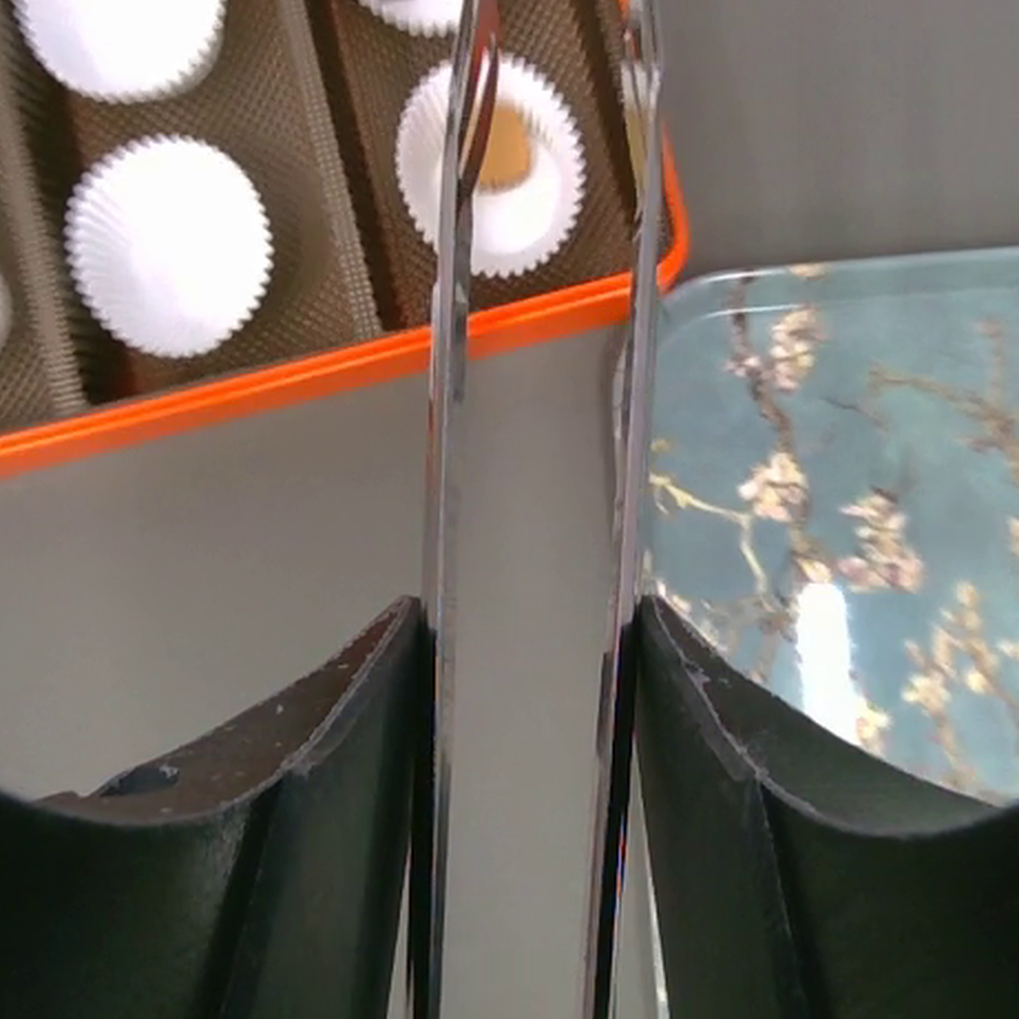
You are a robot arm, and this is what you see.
| est. distance the orange box at (x=547, y=317) to the pale tan chocolate at (x=509, y=144) | 6.9 cm |
| the white paper cup at (x=164, y=224) width estimate | 6.9 cm |
| the white paper cup at (x=164, y=224) range from camera | 30.0 cm |
| sensor-to-pale tan chocolate at (x=509, y=144) distance | 30.5 cm |
